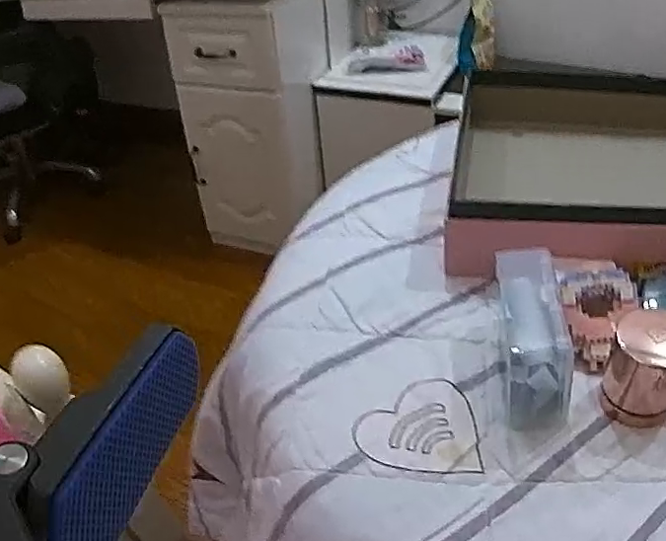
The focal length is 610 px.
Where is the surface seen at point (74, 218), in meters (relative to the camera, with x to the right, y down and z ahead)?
(-0.827, -0.130, 1.813)

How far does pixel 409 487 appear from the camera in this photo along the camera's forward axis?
0.942ft

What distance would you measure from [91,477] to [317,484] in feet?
0.753

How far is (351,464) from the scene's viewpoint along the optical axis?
0.993 feet

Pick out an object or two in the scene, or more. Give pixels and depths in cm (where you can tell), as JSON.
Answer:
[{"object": "clear blue case", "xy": [536, 352]}, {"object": "rose-gold jar", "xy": [649, 369], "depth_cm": 26.8}]

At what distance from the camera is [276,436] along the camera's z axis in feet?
1.069

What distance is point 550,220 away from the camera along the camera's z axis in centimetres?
36.8

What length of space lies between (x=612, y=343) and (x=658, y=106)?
34.0 cm

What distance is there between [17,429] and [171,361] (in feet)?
1.785

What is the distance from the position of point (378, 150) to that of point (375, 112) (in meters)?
0.104

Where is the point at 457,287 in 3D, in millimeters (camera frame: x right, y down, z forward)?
(81, 12, 395)

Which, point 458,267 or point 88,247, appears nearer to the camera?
point 458,267

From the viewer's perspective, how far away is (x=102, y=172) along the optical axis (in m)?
2.020

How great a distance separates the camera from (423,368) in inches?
13.56

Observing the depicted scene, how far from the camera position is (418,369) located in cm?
34.5

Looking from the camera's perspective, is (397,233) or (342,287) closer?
(342,287)

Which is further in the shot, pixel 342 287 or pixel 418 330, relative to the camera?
pixel 342 287

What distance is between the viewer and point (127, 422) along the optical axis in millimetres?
94
